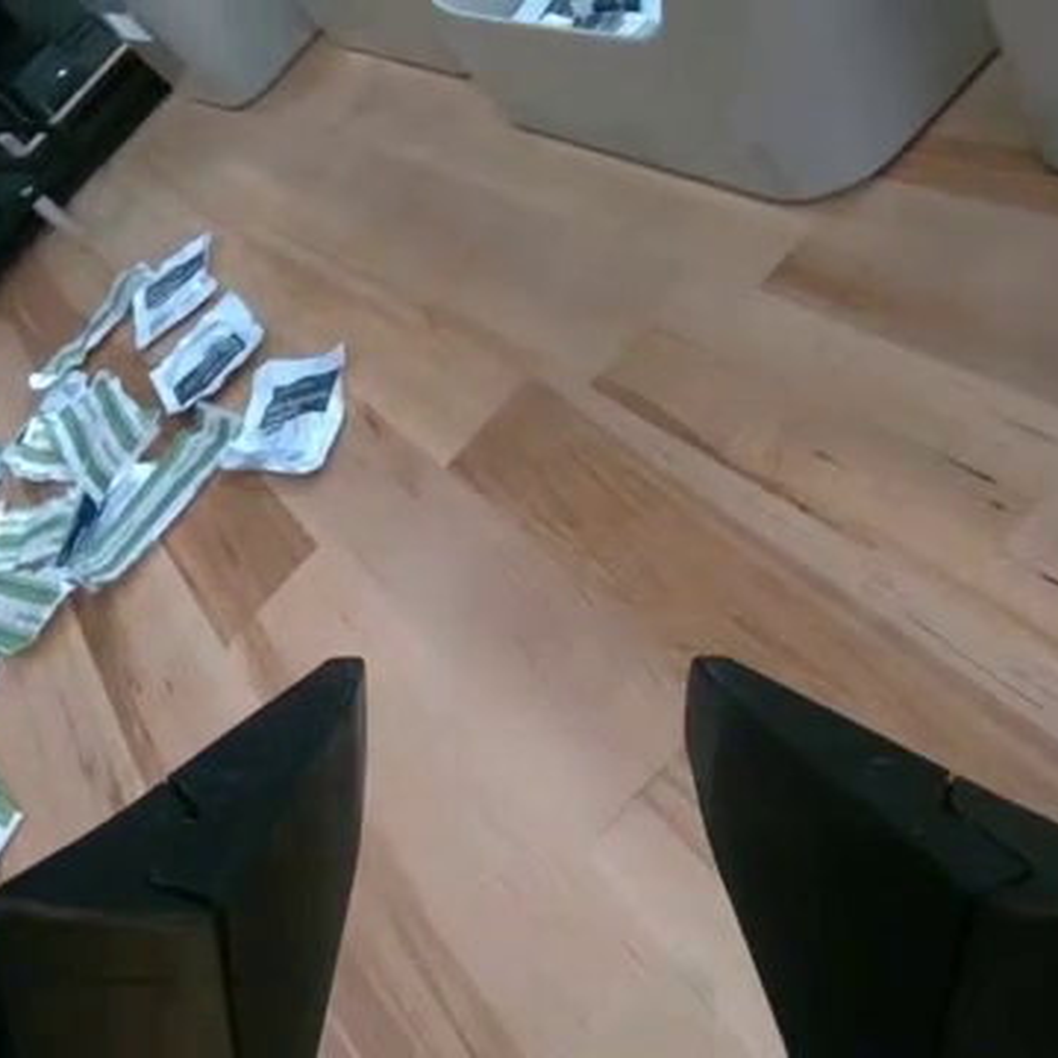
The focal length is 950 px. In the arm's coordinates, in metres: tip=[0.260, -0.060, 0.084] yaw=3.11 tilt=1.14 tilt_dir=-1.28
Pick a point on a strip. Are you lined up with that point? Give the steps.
Strip: at (213, 351)
Where the gripper would land, going straight down: (810, 909)
Gap right in the image ≈ -0.186 m
Gap up in the image ≈ 0.254 m
Image right, in the arm's axes = (cos(yaw), sin(yaw)) = (cos(3.11), sin(3.11)) = (-1.000, 0.032)
Image up, in the arm's axes = (-sin(yaw), cos(yaw)) = (-0.032, -1.000)
Move = gap right × image right + gap up × image up = -0.186 × (-1.000, 0.032) + 0.254 × (-0.032, -1.000) = (0.178, -0.260) m
Target = tip + move = (0.260, -0.060) + (0.178, -0.260) = (0.438, -0.320) m
Distance to move = √(0.178² + (-0.260)²) = 0.315 m
Lined up (within 0.02 m)? 0.315 ≥ 0.02, so no
